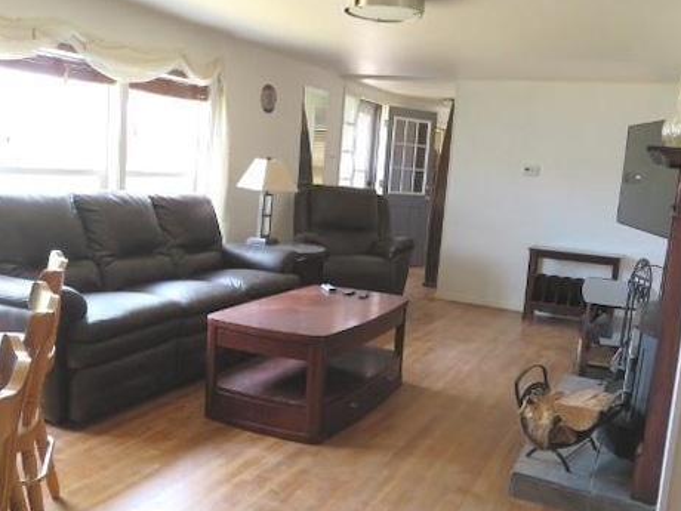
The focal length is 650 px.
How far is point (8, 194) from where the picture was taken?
11.2 feet

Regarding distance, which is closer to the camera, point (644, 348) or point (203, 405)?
point (644, 348)

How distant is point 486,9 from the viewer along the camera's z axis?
361 cm

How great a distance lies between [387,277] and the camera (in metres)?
5.61

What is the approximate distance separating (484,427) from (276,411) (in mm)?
1077

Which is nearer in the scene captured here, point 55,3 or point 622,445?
point 622,445

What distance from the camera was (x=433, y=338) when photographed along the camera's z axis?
5.00 meters

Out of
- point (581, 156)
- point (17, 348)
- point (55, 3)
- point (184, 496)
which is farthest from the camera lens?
point (581, 156)

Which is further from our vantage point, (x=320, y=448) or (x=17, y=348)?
(x=320, y=448)

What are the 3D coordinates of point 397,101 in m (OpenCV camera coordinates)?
(0.74, -2.00, 8.39)

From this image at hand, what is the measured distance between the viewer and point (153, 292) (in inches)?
142

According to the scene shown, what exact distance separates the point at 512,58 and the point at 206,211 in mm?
2620

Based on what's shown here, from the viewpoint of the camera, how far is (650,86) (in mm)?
5550

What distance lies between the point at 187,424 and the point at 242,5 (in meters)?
2.55

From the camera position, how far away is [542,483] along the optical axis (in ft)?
8.32

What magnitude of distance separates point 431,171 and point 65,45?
5199 mm

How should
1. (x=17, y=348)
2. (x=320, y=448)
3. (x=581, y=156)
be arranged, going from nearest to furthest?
(x=17, y=348) < (x=320, y=448) < (x=581, y=156)

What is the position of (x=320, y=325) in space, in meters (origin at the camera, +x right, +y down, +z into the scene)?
(-0.09, 0.33, 3.12)

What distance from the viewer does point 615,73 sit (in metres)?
5.28

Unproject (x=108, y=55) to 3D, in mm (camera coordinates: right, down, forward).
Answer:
(-1453, -1255, 4097)

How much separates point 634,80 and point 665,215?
120 inches

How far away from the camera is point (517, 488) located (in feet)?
8.42

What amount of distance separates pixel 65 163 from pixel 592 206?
4408 millimetres
